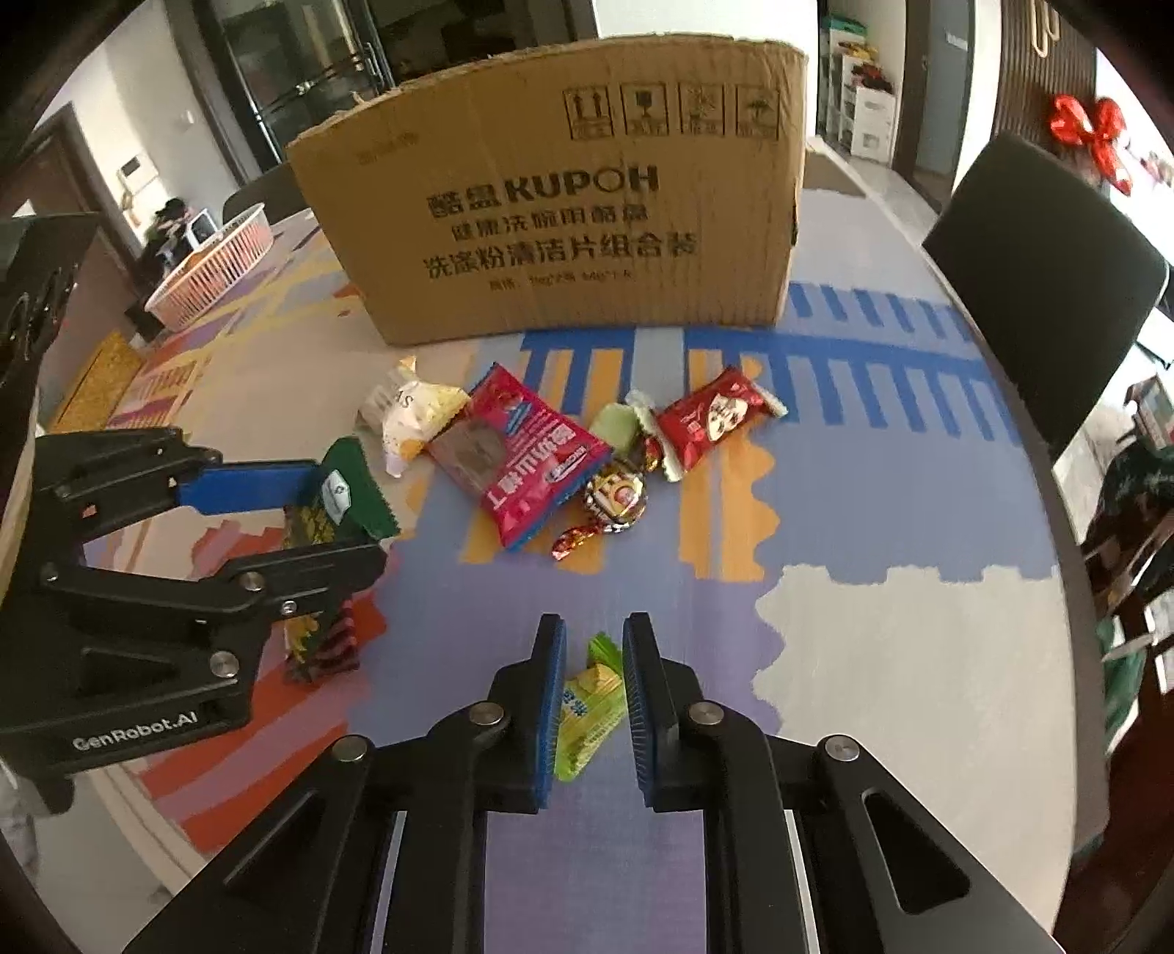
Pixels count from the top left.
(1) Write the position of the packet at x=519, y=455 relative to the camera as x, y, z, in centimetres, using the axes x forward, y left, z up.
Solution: [17.9, 2.9, 2.0]
